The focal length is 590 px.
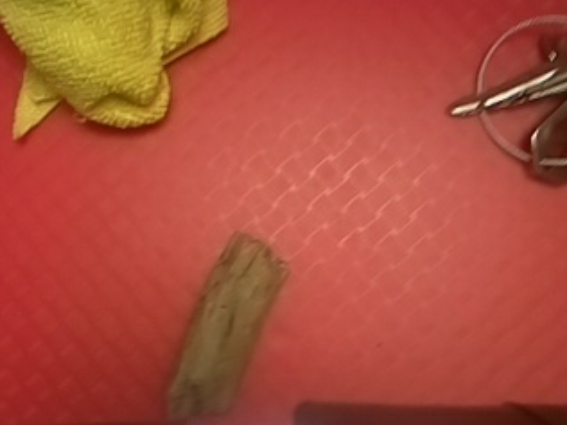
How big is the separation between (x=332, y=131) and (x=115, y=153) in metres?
0.08

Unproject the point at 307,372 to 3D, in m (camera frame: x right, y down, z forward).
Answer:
(0.009, 0.055, 0.205)

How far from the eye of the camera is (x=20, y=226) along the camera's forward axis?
0.21 metres

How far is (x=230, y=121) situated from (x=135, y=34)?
5.0 centimetres

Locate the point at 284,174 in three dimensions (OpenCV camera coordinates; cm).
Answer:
(0.0, -1.3, 21.0)

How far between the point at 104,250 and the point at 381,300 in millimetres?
98

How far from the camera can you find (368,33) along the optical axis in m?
0.21

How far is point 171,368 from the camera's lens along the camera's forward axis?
203 mm

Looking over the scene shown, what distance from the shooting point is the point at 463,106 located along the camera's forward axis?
0.689ft

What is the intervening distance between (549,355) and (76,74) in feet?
0.59

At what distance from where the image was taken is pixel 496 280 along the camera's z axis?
20.6cm

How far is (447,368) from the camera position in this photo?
0.20 m

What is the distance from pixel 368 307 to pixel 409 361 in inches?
0.91

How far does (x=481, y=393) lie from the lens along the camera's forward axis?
204mm

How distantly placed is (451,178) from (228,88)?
84 mm

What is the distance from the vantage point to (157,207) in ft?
0.68

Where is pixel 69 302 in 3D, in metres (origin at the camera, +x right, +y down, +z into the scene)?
(-0.076, 0.032, 0.205)

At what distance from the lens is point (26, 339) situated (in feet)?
0.67
